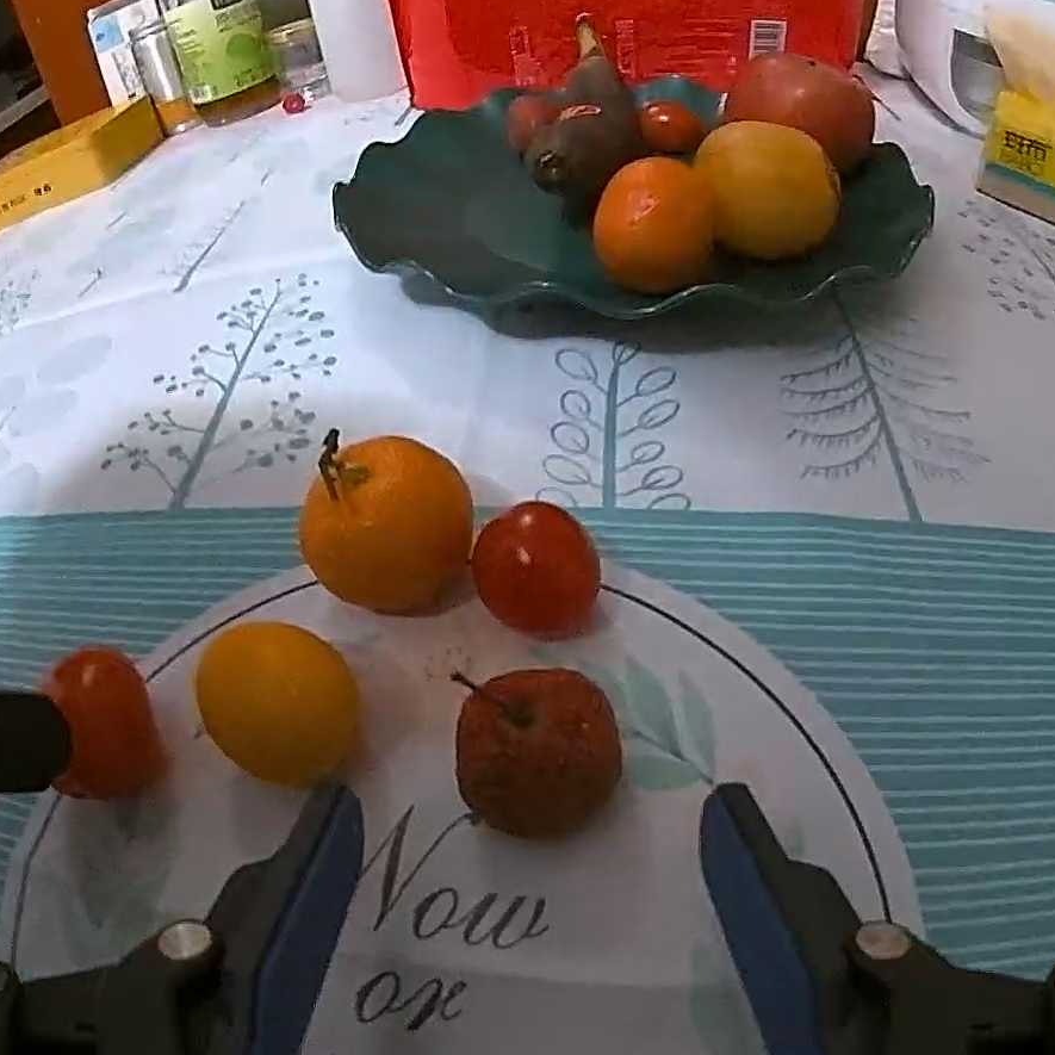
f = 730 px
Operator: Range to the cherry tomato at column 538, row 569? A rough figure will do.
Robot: Around 15 centimeters.
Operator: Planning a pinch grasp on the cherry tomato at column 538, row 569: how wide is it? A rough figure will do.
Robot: Around 3 centimeters.
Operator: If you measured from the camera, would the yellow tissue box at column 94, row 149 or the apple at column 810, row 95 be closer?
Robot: The apple.
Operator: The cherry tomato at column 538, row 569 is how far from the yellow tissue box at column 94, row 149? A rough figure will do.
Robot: Around 53 centimeters.
